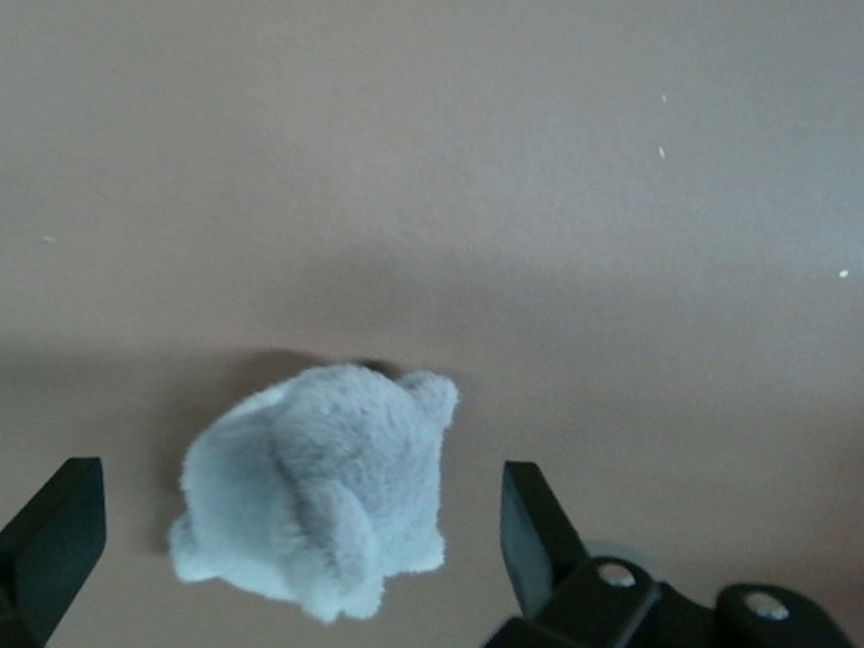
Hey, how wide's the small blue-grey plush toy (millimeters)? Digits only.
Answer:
89
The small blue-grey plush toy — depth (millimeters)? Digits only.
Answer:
202
